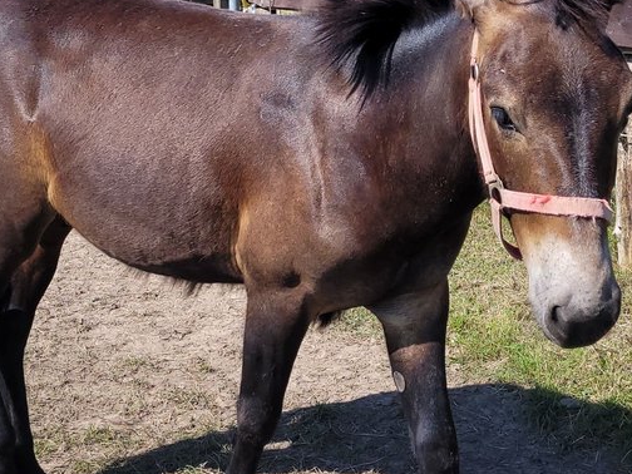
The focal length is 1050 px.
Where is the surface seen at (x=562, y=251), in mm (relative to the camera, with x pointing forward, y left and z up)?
(2339, -552, -32)

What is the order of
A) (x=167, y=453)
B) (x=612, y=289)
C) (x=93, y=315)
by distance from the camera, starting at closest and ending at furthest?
(x=612, y=289) → (x=167, y=453) → (x=93, y=315)

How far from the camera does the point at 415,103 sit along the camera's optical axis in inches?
112

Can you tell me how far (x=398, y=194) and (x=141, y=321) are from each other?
2.96 meters

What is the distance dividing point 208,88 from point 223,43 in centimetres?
19

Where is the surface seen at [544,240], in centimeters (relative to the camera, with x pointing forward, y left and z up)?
(239, -52, -1)

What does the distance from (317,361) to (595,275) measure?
9.47 ft

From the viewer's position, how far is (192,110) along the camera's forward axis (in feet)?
10.9

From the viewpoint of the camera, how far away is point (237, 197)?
3.24m

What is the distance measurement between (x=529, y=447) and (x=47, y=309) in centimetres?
281

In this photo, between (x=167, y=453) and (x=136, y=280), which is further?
(x=136, y=280)

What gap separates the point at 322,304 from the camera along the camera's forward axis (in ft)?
10.3

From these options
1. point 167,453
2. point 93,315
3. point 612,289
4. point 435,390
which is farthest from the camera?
point 93,315

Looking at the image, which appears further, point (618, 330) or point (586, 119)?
point (618, 330)

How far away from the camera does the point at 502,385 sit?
4.63m

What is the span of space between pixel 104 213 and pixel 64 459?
125 cm

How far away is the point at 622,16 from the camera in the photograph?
530 centimetres

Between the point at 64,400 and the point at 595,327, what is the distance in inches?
118

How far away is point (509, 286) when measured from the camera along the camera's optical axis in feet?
18.0

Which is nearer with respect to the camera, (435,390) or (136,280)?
(435,390)

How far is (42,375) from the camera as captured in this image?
4933 mm

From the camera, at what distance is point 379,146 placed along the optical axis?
9.52 ft

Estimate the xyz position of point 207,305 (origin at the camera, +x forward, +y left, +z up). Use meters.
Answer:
(5.78, 0.59, -0.37)
